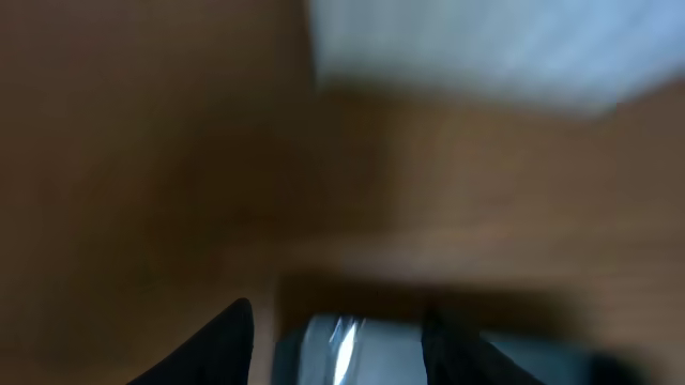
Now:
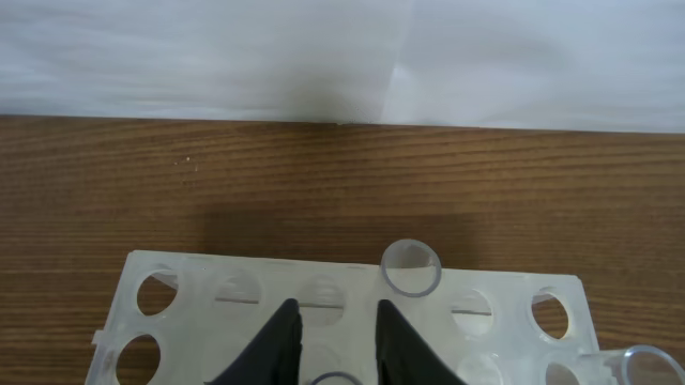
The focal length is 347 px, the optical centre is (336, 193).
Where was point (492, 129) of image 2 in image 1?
out of view
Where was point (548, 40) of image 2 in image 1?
out of view
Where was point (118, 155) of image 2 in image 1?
out of view
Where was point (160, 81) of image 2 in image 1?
out of view
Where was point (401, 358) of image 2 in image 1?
on the gripper
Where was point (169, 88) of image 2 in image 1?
out of view
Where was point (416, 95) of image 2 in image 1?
out of view
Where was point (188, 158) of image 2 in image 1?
out of view
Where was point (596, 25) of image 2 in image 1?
out of view
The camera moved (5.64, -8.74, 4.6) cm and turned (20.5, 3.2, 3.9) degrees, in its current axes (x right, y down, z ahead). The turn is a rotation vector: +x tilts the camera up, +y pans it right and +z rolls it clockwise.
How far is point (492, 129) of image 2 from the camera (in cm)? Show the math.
In image 1: out of view, so can't triangulate
Estimated depth ≈ 28.7 cm
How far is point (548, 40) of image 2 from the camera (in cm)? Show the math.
In image 1: out of view, so can't triangulate
Estimated depth ≈ 21.3 cm
